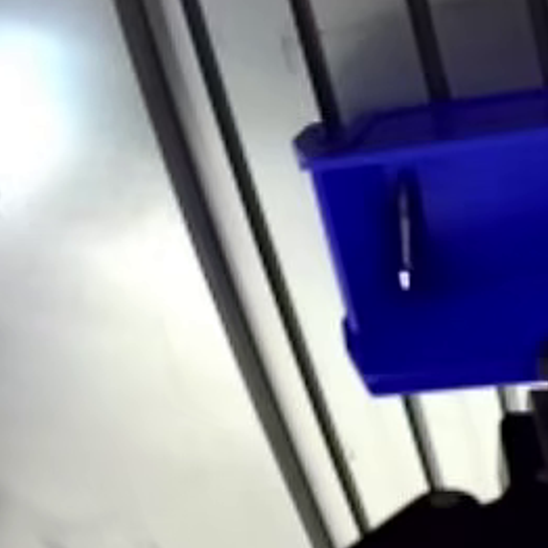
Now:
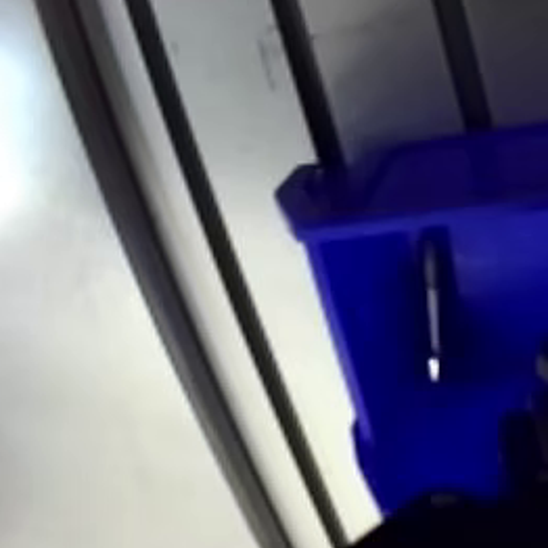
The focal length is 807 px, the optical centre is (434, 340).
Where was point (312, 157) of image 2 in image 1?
[319, 119]
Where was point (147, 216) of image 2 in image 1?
[190, 164]
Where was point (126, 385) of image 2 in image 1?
[166, 297]
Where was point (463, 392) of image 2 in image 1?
[430, 300]
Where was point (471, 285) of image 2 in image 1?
[435, 216]
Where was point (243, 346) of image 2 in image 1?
[260, 266]
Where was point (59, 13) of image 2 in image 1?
[130, 8]
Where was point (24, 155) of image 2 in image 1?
[96, 114]
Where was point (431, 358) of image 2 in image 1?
[403, 271]
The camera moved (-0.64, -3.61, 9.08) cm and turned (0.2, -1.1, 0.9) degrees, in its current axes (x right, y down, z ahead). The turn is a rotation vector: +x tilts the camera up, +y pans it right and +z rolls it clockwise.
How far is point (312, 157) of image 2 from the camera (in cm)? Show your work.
Match in image 1: (319, 119)
Lens distortion: too large to triangulate
Depth by eye ≈ 26.0 cm
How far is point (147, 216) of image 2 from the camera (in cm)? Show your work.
Match in image 1: (190, 164)
Lens distortion: too large to triangulate
Depth by eye ≈ 27.7 cm
